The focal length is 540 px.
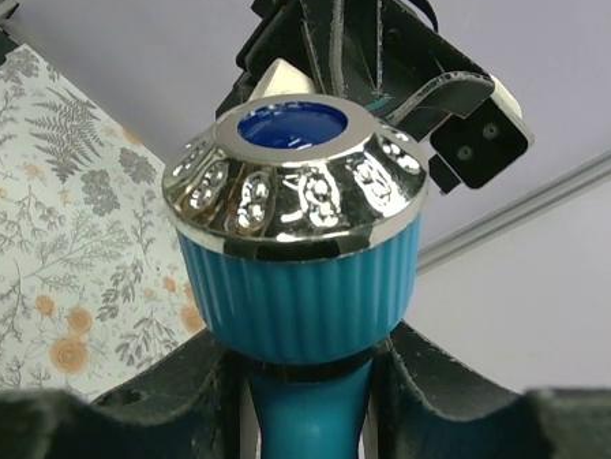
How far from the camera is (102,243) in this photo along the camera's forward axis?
2.092 feet

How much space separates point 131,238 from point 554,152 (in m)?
0.633

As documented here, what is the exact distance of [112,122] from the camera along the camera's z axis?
0.757m

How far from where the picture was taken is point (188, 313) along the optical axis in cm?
69.3

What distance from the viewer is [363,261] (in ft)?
0.223

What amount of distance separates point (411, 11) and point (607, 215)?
68.6 centimetres

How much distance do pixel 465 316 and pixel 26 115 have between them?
68.0 cm

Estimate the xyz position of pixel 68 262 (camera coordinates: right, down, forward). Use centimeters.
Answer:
(-25.9, 3.7, 58.8)

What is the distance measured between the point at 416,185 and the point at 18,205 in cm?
59.6

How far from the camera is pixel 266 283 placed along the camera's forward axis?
0.225 feet

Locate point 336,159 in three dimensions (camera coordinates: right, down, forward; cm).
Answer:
(0.4, -0.9, 6.9)

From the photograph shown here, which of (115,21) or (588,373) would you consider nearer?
(588,373)

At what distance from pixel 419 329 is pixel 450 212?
0.206m

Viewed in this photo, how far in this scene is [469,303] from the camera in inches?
33.68

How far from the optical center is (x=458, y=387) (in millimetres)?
78

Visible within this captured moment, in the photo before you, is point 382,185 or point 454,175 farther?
point 454,175

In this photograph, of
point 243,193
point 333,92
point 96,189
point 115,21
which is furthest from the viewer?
point 115,21

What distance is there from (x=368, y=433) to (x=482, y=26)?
70.4 centimetres

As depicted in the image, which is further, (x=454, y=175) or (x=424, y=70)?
(x=454, y=175)

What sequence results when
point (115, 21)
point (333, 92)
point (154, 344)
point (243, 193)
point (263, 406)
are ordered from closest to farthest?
point (243, 193) → point (263, 406) → point (333, 92) → point (154, 344) → point (115, 21)

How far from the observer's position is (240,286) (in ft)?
0.231

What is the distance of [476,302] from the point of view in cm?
84.4

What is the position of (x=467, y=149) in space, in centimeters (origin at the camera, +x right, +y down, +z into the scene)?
(8.8, -4.3, 28.8)
